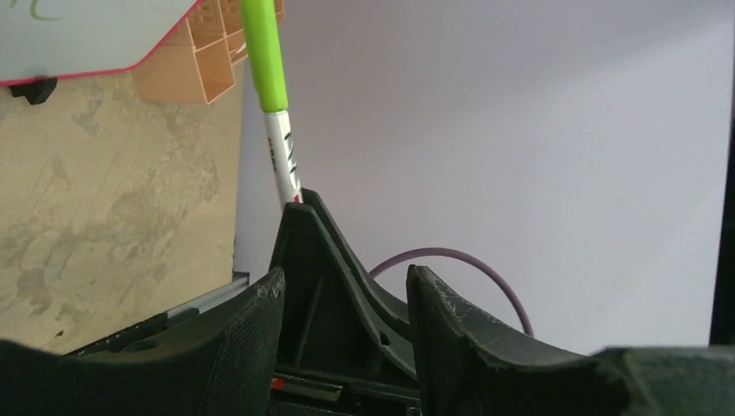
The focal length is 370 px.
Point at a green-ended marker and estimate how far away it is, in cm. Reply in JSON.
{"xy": [263, 68], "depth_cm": 13.9}
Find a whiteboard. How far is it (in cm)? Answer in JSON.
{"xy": [69, 38], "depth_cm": 29.4}
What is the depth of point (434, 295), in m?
0.11
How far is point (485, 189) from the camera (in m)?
0.74
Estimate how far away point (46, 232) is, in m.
0.36
